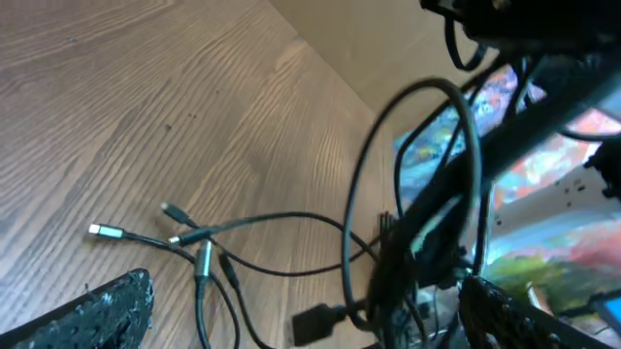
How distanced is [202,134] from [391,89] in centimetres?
66.0

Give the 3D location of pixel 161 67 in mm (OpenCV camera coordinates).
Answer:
(-221, -159, 461)

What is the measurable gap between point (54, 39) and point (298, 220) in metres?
0.391

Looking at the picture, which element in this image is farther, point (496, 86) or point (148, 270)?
point (496, 86)

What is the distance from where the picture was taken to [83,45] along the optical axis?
0.388 metres

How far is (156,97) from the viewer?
430 millimetres

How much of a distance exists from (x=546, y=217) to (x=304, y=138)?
1.372 feet

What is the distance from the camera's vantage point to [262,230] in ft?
1.472

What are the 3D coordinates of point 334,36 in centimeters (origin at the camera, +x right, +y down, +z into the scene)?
(6.2, -38.5, 87.3)

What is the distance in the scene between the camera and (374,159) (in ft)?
2.709

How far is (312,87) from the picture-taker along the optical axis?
77.8 centimetres

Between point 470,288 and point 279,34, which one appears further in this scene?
point 279,34

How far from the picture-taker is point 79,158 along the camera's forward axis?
322mm

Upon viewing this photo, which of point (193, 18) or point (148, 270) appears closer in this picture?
point (148, 270)

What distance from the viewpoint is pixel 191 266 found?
35.1 centimetres

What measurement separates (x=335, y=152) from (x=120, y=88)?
1.395 feet

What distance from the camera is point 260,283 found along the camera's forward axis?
0.403 metres

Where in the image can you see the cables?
(276,215)
